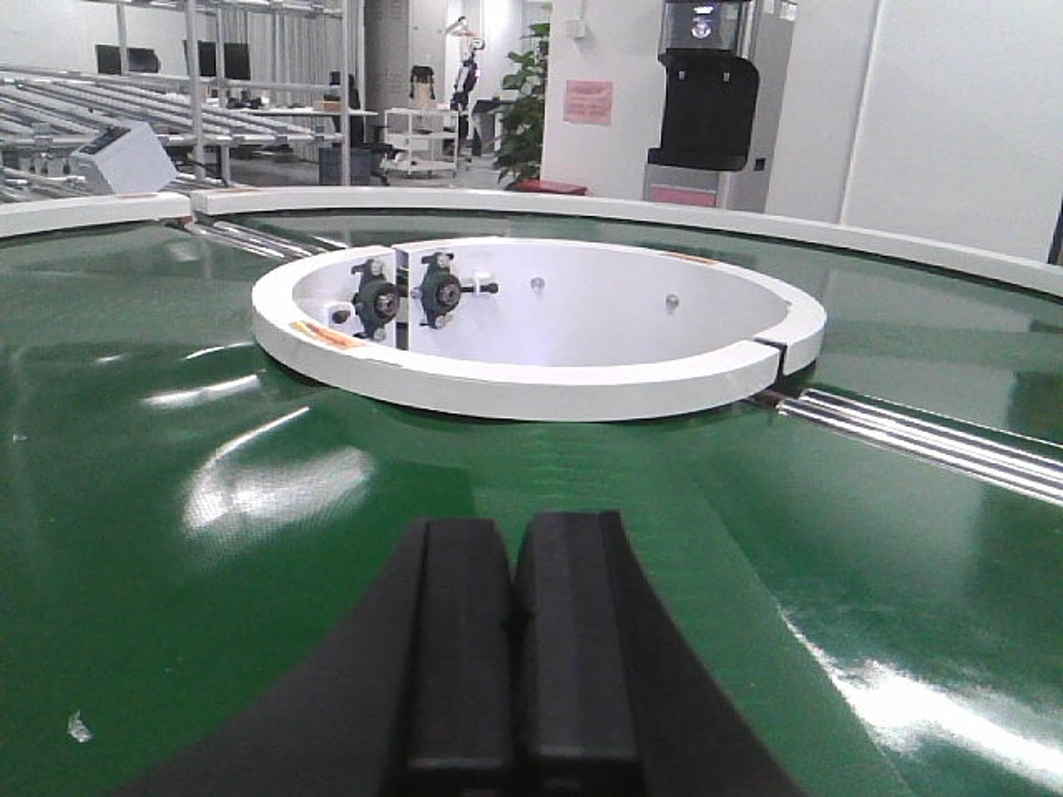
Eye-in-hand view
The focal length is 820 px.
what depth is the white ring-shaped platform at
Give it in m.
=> 1.154
